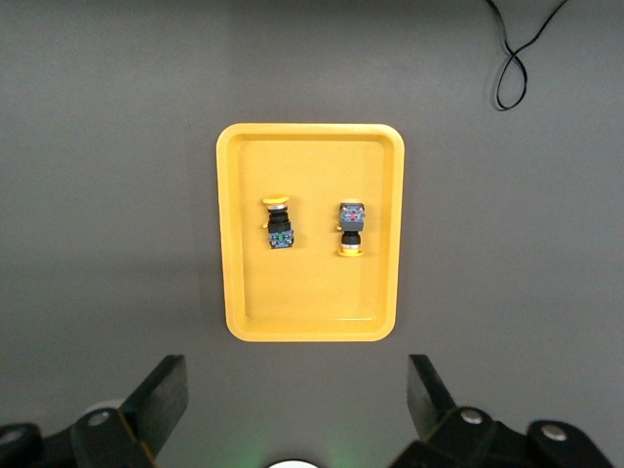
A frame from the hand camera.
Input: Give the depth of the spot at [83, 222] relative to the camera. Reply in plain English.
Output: 58.2 cm.
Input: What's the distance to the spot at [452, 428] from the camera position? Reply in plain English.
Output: Roughly 10.1 cm from the viewpoint.
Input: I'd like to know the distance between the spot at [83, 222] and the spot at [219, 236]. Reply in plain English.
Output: roughly 21.3 cm
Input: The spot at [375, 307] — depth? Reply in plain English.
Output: It's about 61.2 cm away.
